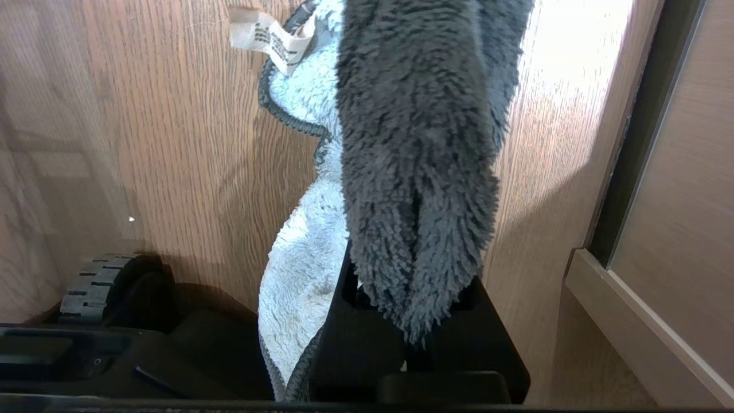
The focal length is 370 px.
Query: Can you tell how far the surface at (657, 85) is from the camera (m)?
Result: I'd estimate 0.306 metres.
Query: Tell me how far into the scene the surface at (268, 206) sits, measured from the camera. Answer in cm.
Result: Roughly 43.9 centimetres.
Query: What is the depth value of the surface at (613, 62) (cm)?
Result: The depth is 32.2 centimetres.
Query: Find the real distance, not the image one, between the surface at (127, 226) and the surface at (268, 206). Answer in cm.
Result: I get 20.2 centimetres.
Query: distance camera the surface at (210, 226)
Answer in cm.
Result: The depth is 45.9 centimetres.
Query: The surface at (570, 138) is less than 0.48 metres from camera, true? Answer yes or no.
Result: Yes
